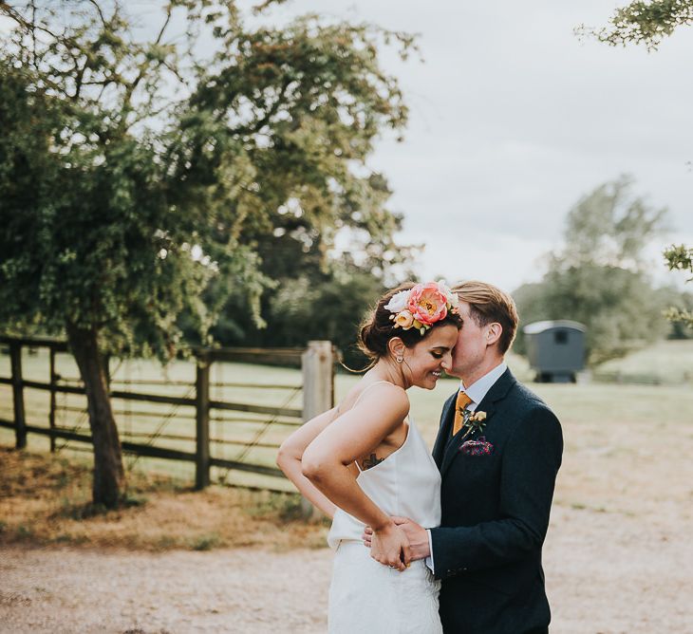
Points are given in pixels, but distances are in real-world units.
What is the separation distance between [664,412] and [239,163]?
17.3 m

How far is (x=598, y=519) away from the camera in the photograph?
358 inches

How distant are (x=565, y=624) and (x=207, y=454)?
5.52 m

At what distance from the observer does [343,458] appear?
7.11ft

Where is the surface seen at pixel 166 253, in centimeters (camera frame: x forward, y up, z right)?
(820, 68, -194)

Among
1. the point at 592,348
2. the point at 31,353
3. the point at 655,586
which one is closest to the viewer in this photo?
the point at 655,586

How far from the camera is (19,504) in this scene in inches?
362

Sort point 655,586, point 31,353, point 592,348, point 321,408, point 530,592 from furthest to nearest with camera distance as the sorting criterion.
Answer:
point 592,348 > point 31,353 > point 321,408 > point 655,586 > point 530,592

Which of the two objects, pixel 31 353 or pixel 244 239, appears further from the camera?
pixel 244 239

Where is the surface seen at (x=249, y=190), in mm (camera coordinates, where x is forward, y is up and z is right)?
(9047, 1504, -1155)

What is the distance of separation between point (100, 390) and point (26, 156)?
289 centimetres

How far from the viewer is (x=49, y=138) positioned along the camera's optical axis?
25.4 feet

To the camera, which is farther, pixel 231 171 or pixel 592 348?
pixel 592 348

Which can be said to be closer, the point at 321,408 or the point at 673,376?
the point at 321,408

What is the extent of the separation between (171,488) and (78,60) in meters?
5.42

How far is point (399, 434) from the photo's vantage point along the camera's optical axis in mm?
2424

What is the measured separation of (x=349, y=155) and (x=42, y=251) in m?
3.59

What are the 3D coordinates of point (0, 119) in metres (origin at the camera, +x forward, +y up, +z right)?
(7.63, 1.98, -3.46)

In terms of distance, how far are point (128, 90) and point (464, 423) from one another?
273 inches

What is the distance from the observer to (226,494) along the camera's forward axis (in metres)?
9.77

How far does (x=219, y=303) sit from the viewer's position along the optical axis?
8719mm

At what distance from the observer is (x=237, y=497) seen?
9586mm

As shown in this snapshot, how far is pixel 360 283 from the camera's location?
120 ft
